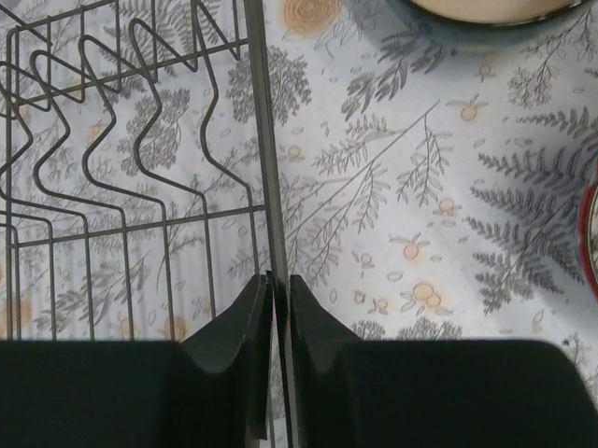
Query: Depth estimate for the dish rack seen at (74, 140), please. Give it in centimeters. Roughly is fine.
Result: 31
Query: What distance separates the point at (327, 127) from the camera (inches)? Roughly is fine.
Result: 10
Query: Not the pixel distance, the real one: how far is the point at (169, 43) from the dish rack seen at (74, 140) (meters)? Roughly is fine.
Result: 0.11
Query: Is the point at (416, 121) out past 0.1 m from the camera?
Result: Yes
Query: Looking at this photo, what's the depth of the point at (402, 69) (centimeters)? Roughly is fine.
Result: 25
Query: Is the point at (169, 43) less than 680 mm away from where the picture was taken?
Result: Yes
